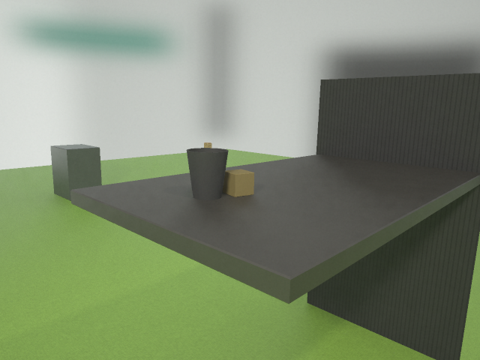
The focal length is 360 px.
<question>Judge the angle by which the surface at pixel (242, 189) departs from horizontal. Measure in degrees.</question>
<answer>90</answer>
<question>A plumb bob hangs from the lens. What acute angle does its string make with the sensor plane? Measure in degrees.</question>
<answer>11</answer>
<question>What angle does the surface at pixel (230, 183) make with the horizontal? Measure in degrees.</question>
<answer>90</answer>
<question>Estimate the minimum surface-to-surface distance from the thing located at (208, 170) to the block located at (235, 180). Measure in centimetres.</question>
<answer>1</answer>
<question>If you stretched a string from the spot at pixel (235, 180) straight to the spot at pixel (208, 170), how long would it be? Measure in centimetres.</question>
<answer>6</answer>
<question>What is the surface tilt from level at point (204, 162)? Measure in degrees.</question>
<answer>82</answer>
